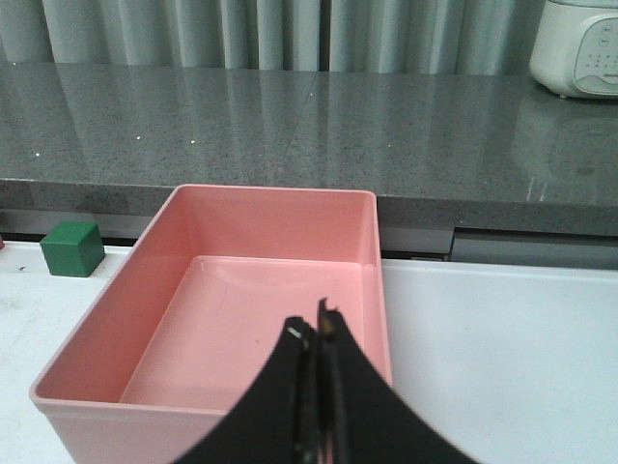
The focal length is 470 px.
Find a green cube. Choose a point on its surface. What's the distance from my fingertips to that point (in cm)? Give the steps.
Where the fingertips would meet: pixel (318, 351), depth ≈ 11.7 cm
Green cube: pixel (72, 247), depth ≈ 56.7 cm
Forward = object depth − fingertip depth = 56.7 − 11.7 = 45.0 cm
Right of the fingertips ≈ -27.9 cm
Down from the fingertips ≈ 0.0 cm
Total distance = √(forward² + right² + down²) = √(45.0² + (-27.9)² + 0.0²) = 52.9 cm
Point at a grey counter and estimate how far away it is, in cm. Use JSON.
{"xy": [291, 116], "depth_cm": 84.2}
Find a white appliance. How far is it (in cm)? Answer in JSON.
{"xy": [578, 43], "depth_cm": 84.4}
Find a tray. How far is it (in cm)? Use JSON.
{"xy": [252, 320], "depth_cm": 51.5}
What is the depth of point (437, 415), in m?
0.421
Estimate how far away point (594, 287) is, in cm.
57.7
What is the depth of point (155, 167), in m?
0.644
